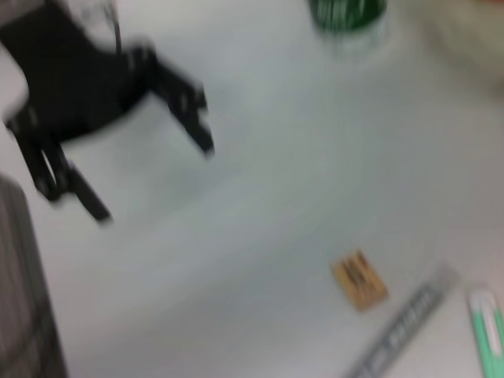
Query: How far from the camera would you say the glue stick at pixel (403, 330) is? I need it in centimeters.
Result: It's about 30.4 centimeters away.
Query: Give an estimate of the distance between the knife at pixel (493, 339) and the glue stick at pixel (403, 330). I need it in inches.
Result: Estimated: 1.9 inches.
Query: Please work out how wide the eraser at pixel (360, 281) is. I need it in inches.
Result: Somewhere near 0.9 inches.
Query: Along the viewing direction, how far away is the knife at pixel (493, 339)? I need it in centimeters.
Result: Somewhere near 28.9 centimeters.
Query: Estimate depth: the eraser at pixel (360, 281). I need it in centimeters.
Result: About 32.4 centimeters.
